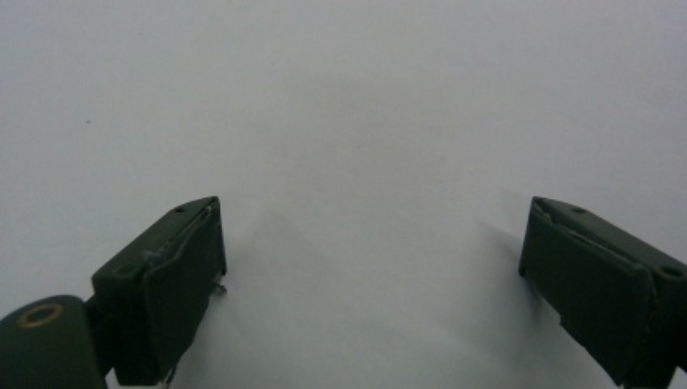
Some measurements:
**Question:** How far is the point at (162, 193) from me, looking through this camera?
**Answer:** 113mm.

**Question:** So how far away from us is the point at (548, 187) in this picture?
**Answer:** 116mm.

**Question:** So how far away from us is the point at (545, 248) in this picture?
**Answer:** 79mm.

